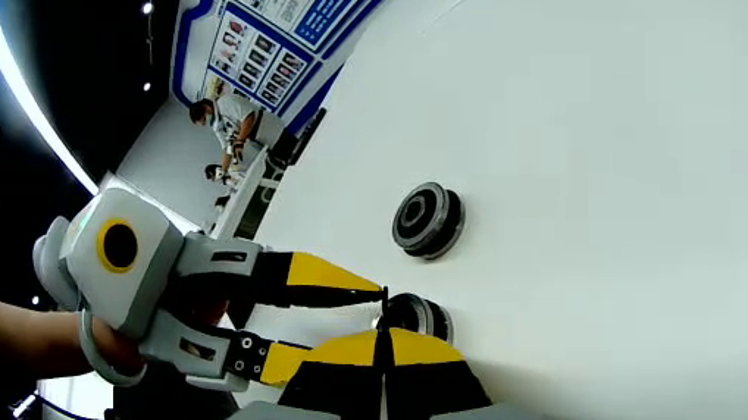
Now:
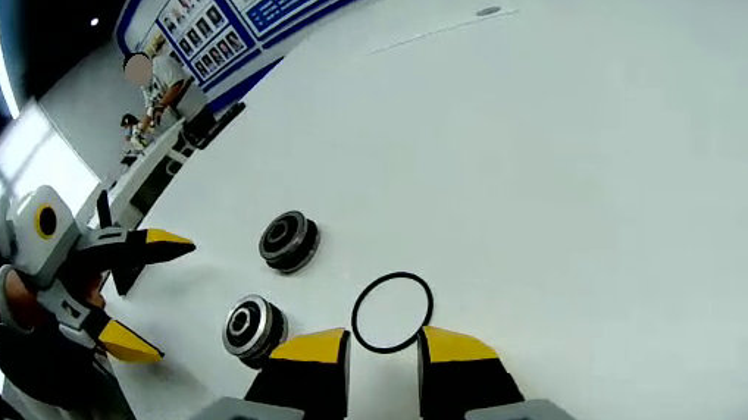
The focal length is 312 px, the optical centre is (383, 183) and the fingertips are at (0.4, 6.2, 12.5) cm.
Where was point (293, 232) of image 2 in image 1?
[432, 208]
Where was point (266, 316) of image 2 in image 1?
[425, 316]
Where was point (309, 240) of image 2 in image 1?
[454, 213]
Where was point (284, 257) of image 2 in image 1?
[428, 240]
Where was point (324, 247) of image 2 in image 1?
[471, 218]
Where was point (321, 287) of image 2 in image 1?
[478, 266]
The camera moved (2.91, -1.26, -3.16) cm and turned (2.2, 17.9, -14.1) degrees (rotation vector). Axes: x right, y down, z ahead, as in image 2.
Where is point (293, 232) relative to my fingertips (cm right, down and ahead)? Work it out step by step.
Match in image 1: (432, 208)
Lens distortion: too large to triangulate
Depth by eye ≈ 19.6 cm
Right of the camera ≈ -5.9 cm
Down from the camera ≈ 3.2 cm
From the fingertips = (right, down, depth) − fingertips = (-5.9, 3.2, 19.6) − (0.4, 6.2, 12.5) = (-6.3, -3.0, 7.1) cm
Between the fingers? no
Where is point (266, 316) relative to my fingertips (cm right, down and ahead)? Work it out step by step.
Match in image 1: (425, 316)
Lens distortion: too large to triangulate
Depth by eye ≈ 15.5 cm
Right of the camera ≈ -6.6 cm
Down from the camera ≈ 7.5 cm
From the fingertips = (right, down, depth) − fingertips = (-6.6, 7.5, 15.5) − (0.4, 6.2, 12.5) = (-7.0, 1.3, 3.0) cm
Between the fingers? no
